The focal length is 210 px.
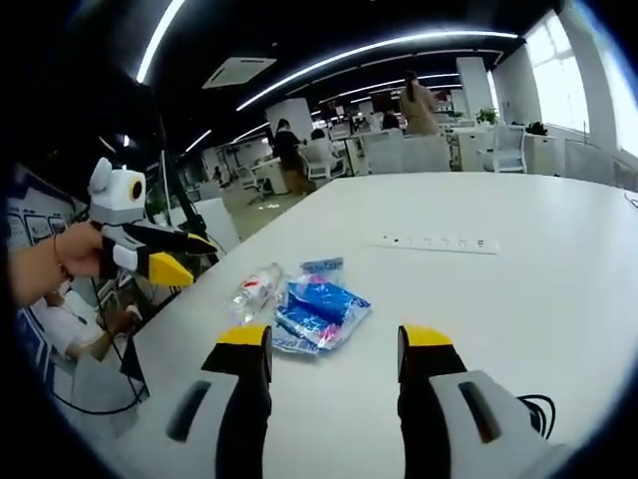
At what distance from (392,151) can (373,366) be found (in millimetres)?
1067

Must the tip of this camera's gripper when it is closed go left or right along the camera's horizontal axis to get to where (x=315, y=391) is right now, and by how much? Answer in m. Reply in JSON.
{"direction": "left", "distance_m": 0.030}

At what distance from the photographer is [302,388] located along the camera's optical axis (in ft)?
0.727

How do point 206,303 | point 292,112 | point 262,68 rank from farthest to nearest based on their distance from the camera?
point 292,112
point 262,68
point 206,303

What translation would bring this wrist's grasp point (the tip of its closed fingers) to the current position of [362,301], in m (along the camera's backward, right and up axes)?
(-0.191, 0.039, -0.053)

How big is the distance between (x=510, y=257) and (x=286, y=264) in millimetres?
510

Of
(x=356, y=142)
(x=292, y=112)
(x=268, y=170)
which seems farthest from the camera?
(x=292, y=112)

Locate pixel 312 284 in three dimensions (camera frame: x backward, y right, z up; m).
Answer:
(-0.365, -0.031, -0.091)

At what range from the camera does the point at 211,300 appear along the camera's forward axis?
1.453 feet

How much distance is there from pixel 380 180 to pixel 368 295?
2.308 ft

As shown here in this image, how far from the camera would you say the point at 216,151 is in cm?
489.5

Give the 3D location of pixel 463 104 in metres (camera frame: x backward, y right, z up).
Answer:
(-3.922, 3.476, 3.380)

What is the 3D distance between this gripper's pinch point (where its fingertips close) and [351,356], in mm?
170

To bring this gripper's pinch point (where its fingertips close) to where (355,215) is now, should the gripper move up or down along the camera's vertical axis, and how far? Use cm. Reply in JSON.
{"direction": "up", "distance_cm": 11.3}

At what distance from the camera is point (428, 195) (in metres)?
0.654

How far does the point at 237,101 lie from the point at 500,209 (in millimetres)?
5625

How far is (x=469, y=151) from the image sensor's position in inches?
86.77

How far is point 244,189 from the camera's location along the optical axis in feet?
15.518

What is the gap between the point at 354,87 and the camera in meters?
4.594

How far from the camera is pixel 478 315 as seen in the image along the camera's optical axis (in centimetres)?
23.6

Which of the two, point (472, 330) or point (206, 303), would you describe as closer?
point (472, 330)

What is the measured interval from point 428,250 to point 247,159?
564.0cm

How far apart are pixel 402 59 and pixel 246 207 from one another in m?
5.285

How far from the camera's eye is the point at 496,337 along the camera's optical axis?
192 millimetres

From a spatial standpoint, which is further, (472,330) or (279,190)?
(279,190)

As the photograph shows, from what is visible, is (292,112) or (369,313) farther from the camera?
(292,112)

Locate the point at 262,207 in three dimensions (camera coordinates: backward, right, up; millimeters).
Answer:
(-4017, -1339, 523)
